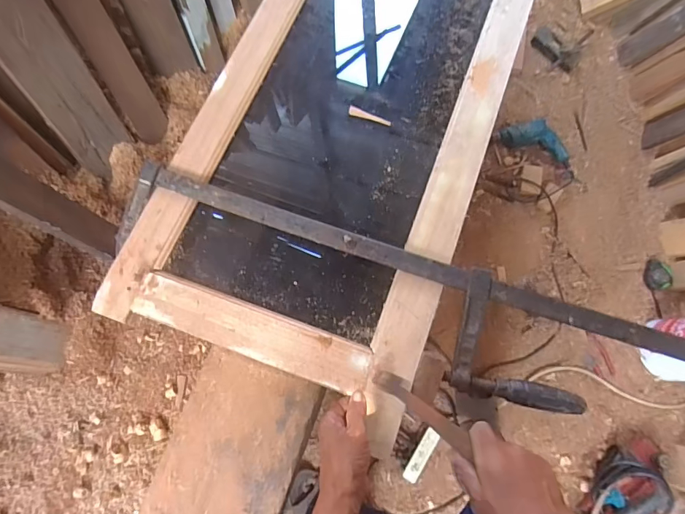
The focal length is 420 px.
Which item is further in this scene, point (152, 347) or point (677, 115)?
point (677, 115)

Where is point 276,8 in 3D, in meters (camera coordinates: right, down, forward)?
(-0.122, -0.462, 0.780)

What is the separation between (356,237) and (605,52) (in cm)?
137.1

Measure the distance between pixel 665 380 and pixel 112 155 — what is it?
1.53 metres

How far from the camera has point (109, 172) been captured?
37.88 inches

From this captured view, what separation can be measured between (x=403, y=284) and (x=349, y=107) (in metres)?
0.32

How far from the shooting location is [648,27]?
1323 mm

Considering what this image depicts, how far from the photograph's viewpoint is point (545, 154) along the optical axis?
134.8cm

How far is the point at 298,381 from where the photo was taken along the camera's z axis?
60.0cm

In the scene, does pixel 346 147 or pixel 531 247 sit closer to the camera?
pixel 346 147

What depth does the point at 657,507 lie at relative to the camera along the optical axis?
989mm

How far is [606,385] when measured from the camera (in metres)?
1.18

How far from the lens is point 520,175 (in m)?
1.35

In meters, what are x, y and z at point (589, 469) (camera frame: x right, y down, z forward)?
(0.647, 0.556, 1.110)

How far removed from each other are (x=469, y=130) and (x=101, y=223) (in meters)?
0.78

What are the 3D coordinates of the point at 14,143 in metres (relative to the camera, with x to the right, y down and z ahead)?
(-0.678, -0.234, 0.859)

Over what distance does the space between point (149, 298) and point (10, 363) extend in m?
0.42

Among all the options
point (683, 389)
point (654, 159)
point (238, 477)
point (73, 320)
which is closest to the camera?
point (238, 477)

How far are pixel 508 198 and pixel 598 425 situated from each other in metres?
0.69

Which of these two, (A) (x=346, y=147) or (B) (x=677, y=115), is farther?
(B) (x=677, y=115)

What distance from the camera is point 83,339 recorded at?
89.2cm

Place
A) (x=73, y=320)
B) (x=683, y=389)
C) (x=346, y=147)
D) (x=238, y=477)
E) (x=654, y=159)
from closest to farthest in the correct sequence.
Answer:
(x=238, y=477)
(x=346, y=147)
(x=73, y=320)
(x=683, y=389)
(x=654, y=159)

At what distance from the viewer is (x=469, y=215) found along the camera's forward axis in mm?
1347
